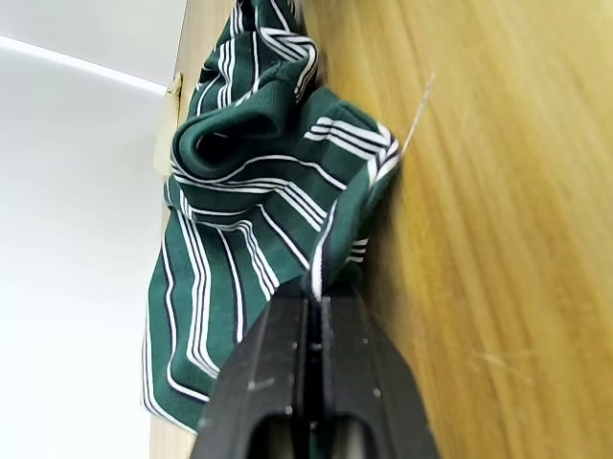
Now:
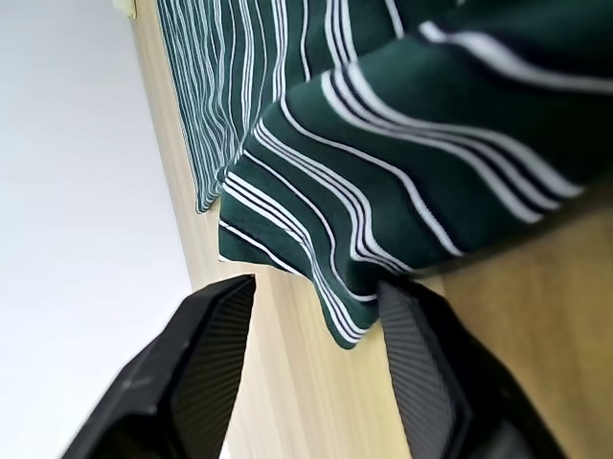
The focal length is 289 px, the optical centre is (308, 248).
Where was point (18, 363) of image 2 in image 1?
out of view
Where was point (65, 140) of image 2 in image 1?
[58, 276]
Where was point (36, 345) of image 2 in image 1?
out of view
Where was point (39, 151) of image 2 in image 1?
[27, 285]
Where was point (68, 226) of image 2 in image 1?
[28, 368]
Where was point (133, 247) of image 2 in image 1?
[90, 397]
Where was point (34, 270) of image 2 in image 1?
out of view
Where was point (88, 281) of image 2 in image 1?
[28, 437]
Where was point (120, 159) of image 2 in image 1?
[107, 298]
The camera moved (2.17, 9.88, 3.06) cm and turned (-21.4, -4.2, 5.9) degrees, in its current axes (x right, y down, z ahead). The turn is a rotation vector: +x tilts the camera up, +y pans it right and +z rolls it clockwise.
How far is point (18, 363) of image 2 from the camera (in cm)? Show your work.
Match in image 1: out of view, so can't triangulate
Depth by eye ≈ 50.8 cm
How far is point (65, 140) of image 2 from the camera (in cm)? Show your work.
Match in image 1: (58, 276)
Lens distortion: small
Without the rotation = (58, 276) rotated by (21.4, 4.2, -5.9) degrees = (87, 192)
Shift in y = 192 − 140 = 52 px
Pixels from centre = 192 − 248 = -56 px
Depth = (focal length × move down − pixels from centre × move ahead) ÷ shift = (289 × 9.88 − (-56) × 3.06) ÷ 52 = (2855.32 − (-171.36)) ÷ 52 = 3026.68 ÷ 52 = 58.2 cm
